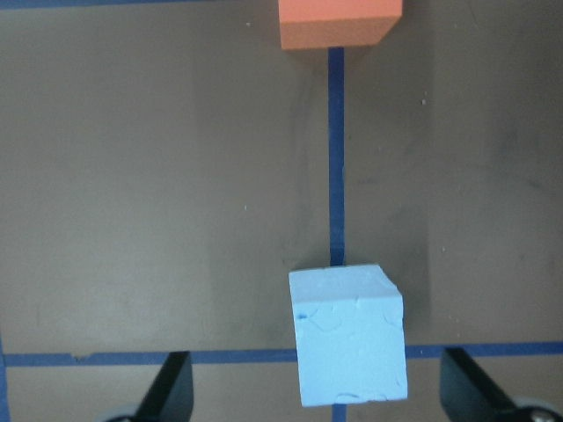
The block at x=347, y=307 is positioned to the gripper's right.
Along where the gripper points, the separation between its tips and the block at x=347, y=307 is 6 centimetres.
